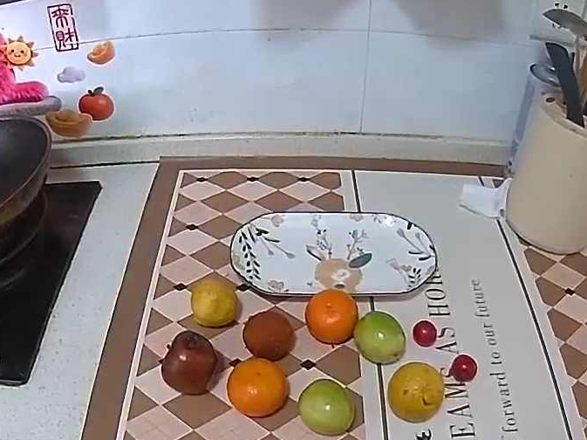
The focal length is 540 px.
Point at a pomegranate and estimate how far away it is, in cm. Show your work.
Position in the image: (191, 363)
Opposite edges: (174, 389), (207, 338)
Apparent span = √((207 - 174)² + (389 - 338)²) = 61 px
Physical span ≈ 6.7 cm
Distance = focal length × physical span / apparent span = 540 × 6.7 / 61 = 59.3 cm
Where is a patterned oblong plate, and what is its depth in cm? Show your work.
Position in the image: (291, 241)
Opposite edges: (230, 254), (438, 254)
Apparent span = 438 - 230 = 208 px
Physical span ≈ 28.3 cm
Distance = focal length × physical span / apparent span = 540 × 28.3 / 208 = 73.5 cm
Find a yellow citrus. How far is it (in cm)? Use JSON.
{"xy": [415, 389], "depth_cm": 53.8}
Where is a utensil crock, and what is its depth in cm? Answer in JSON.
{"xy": [566, 184], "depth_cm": 64.1}
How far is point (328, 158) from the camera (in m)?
0.90
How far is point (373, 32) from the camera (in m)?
0.73
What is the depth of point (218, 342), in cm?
64.5
